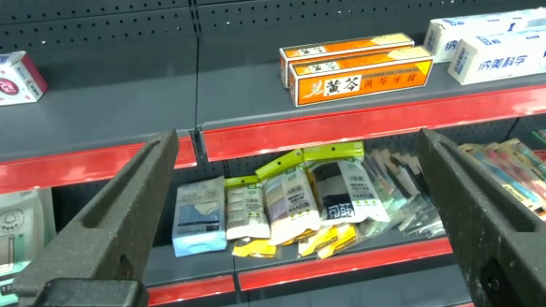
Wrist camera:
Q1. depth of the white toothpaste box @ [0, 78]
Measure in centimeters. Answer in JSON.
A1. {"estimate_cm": 42}

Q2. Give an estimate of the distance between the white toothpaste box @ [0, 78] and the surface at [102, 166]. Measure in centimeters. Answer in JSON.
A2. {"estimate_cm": 20}

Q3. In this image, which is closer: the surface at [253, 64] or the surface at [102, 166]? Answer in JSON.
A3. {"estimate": "surface at [102, 166]"}

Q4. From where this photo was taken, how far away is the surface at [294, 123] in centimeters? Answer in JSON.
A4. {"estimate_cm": 41}

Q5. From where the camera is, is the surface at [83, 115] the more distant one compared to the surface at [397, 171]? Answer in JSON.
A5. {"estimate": false}

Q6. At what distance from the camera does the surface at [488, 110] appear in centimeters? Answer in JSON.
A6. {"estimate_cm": 43}

